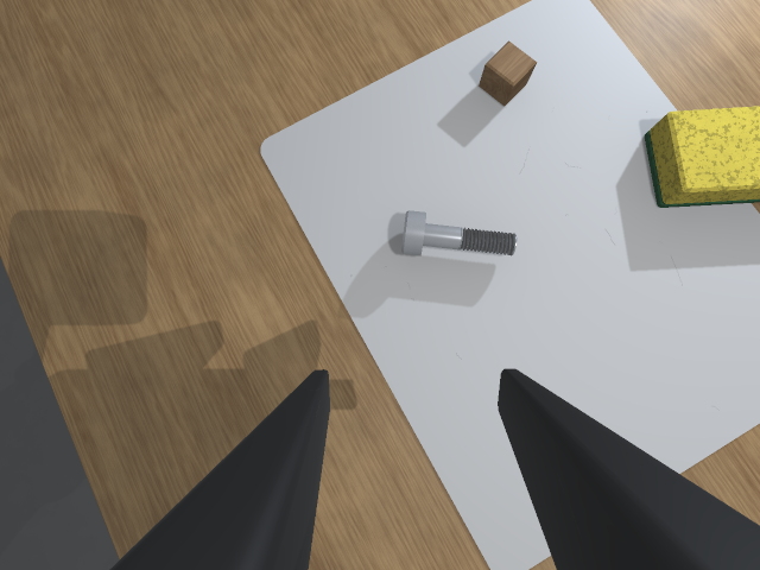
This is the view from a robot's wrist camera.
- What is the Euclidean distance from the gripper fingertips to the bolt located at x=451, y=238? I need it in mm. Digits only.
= 186
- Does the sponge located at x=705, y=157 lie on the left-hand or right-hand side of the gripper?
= right
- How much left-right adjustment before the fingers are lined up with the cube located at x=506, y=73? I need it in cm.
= right 8.4
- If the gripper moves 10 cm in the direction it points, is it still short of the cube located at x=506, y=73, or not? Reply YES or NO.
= YES
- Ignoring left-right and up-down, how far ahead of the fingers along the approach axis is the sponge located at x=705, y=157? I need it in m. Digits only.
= 0.195
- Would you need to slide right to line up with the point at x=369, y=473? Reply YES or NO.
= NO
